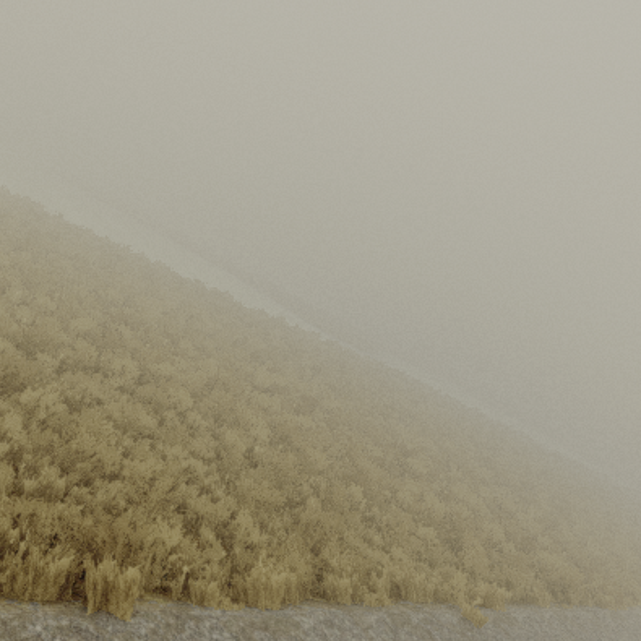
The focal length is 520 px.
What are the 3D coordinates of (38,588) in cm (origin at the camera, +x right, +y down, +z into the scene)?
(-255, 238, 480)

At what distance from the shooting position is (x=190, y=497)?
25.5 feet

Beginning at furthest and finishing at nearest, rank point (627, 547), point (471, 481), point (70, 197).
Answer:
point (70, 197), point (627, 547), point (471, 481)

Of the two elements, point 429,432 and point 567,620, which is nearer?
point 567,620

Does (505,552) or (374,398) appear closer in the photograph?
(505,552)

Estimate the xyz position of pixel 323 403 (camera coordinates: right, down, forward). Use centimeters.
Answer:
(4, 265, 1758)

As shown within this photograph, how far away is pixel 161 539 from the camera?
244 inches

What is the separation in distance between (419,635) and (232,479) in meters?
3.45

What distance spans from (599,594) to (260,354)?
11879mm

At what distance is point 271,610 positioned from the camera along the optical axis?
19.9 feet

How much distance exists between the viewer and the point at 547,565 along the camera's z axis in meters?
13.4

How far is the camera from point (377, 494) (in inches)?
462

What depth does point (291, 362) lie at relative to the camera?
2177cm

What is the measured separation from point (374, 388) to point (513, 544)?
12.6 m

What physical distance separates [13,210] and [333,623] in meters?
22.6

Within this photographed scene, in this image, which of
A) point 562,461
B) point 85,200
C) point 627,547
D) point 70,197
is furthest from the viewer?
point 85,200

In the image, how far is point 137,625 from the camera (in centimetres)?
471

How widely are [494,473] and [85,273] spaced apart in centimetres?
1707

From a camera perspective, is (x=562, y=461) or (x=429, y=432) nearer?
(x=429, y=432)

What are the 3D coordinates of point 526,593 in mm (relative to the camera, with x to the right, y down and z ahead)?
(4009, 5296, 11150)

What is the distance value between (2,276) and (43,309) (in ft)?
4.98

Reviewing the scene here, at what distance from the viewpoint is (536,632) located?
30.2 ft
